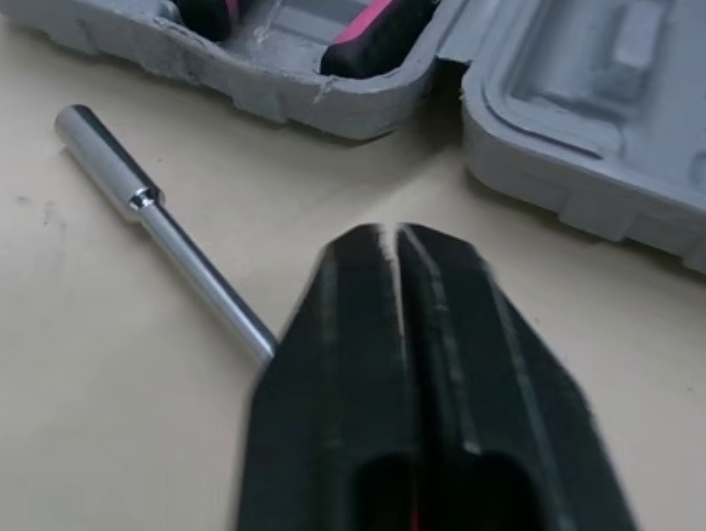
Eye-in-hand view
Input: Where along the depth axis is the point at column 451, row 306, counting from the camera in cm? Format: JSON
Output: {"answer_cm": 7.0}
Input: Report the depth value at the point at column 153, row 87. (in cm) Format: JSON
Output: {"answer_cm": 17.1}
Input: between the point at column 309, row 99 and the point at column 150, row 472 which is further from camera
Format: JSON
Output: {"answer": "point at column 309, row 99"}
